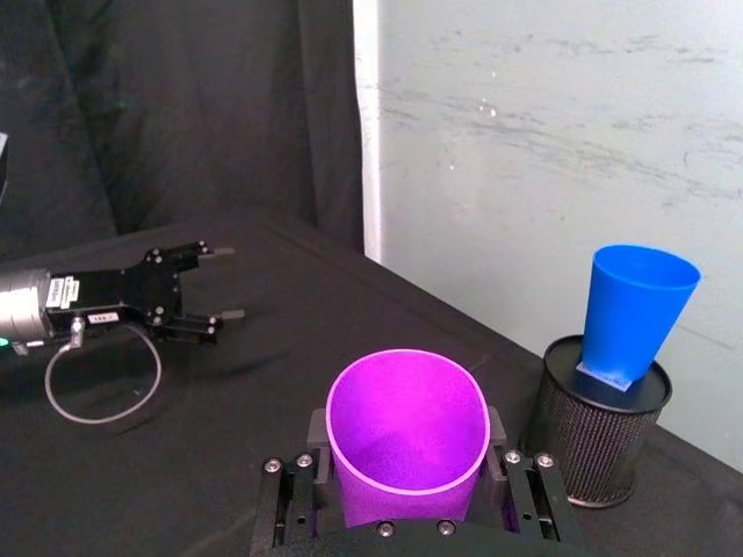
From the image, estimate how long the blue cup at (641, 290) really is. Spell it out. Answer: Ninety-five millimetres
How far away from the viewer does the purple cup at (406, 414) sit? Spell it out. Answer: One hundred seventy-two millimetres
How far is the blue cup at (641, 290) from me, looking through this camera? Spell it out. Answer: Two hundred seventy-five millimetres
